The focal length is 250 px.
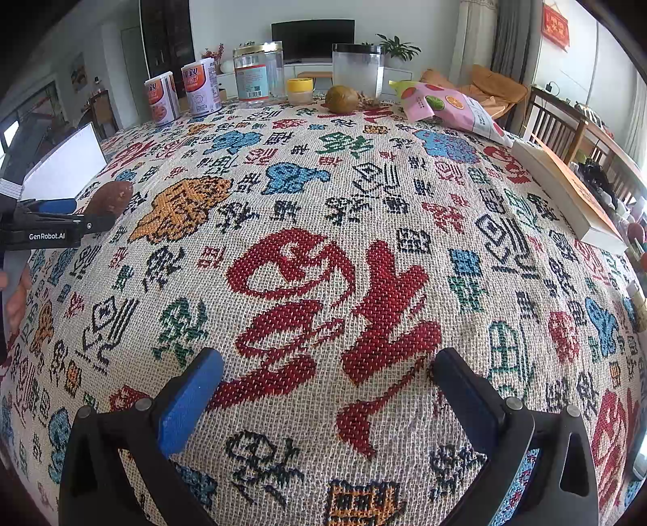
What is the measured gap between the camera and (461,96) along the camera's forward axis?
0.286 m

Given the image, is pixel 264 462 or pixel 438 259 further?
pixel 438 259

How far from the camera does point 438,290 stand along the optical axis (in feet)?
0.432

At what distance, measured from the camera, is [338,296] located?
130 millimetres

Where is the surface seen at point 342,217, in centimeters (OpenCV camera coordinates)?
(1.0, -4.1, 16.6)

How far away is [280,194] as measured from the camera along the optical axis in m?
0.183

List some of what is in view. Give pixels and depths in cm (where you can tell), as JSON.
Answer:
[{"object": "book", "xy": [566, 190]}, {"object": "pink snack bag", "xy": [445, 105], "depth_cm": 27.0}]

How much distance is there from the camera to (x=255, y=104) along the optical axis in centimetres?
35.1

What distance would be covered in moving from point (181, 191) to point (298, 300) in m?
0.167

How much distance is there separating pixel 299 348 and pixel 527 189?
0.998 feet

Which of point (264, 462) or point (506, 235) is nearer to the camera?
point (264, 462)

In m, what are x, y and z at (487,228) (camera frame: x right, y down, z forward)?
(0.124, -0.039, 0.162)

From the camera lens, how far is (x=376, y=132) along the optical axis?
26.9cm

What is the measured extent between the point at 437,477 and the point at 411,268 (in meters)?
0.114

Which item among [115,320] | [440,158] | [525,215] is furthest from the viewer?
[440,158]

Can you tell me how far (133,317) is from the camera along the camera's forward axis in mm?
120

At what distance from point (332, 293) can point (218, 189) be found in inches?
5.75

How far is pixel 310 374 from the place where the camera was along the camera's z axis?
10.6 cm
